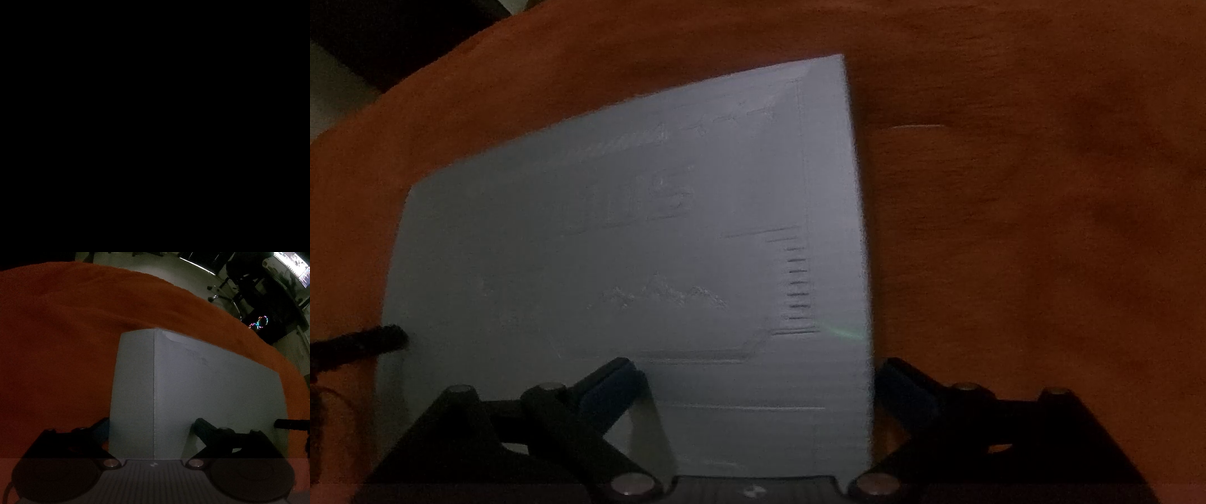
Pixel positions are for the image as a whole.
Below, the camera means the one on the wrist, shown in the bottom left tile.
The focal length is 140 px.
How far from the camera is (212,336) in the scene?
0.246 metres

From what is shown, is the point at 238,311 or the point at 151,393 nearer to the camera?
the point at 151,393

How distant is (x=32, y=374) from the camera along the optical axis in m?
0.123

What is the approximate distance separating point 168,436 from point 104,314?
0.183 metres

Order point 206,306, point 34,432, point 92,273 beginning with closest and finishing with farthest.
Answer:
point 34,432 → point 92,273 → point 206,306

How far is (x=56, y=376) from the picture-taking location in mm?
135

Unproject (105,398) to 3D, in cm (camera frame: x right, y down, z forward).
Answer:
(-5.2, 1.4, 14.8)

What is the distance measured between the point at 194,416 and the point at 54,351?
0.183 m

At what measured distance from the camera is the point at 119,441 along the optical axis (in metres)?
0.131

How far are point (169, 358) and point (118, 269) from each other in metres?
0.236

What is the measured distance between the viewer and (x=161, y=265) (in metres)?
1.335

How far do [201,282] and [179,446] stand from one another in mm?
2049

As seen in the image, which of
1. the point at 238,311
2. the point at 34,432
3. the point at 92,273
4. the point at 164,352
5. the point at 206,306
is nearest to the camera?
the point at 34,432

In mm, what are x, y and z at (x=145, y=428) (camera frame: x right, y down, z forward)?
(-9, 41, 137)

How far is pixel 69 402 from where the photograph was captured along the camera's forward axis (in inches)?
5.22

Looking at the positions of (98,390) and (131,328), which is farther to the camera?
(131,328)

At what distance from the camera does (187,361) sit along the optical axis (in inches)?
7.08

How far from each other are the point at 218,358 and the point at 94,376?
0.585 ft

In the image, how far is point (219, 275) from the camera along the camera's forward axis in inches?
76.14

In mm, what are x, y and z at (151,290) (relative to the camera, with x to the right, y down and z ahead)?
(-5, -179, 229)

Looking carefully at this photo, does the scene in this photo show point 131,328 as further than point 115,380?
Yes

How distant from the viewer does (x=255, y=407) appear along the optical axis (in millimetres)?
197
